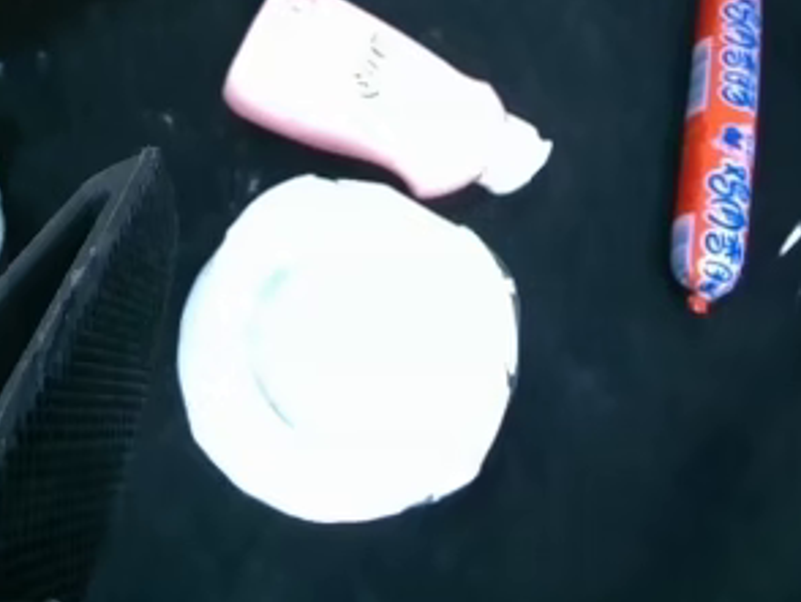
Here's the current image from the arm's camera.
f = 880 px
true width of the white lid:
9.9 cm
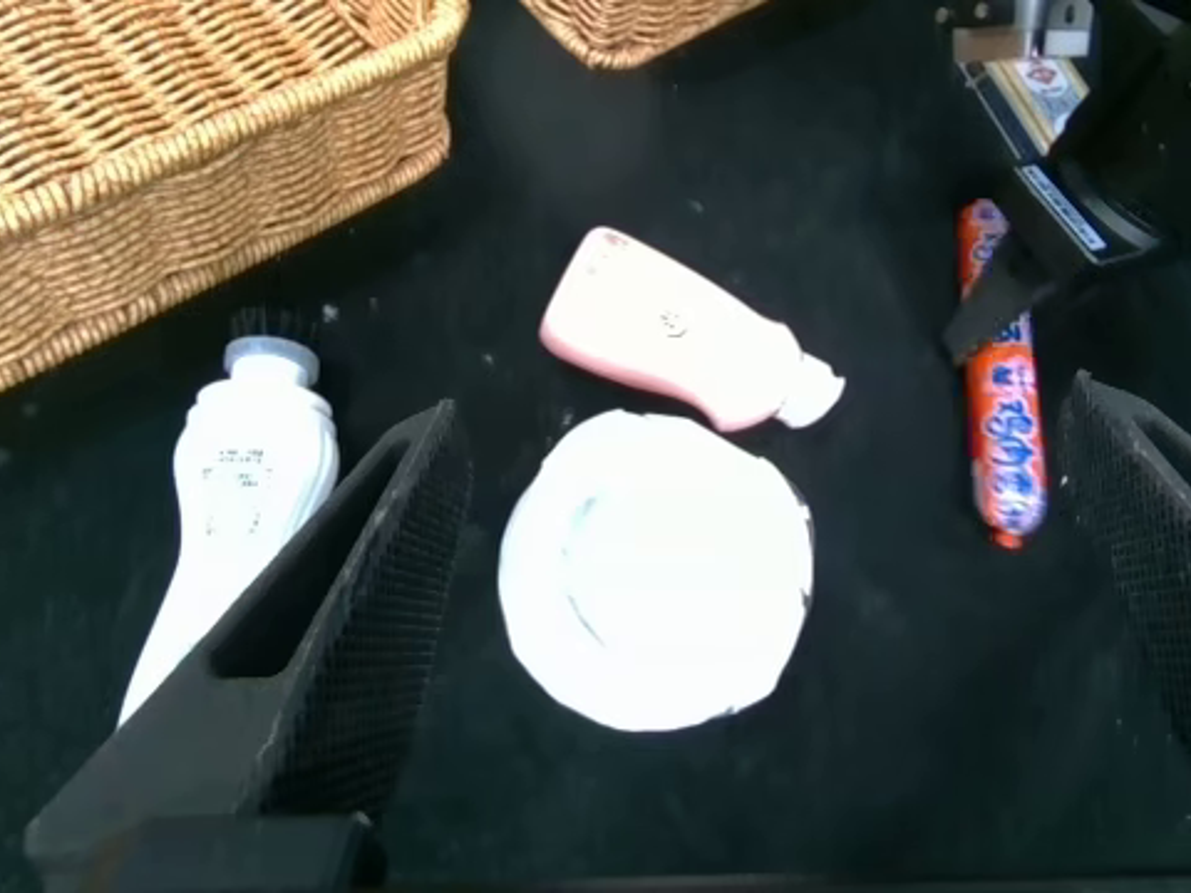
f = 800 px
true width of the lid:
9.7 cm
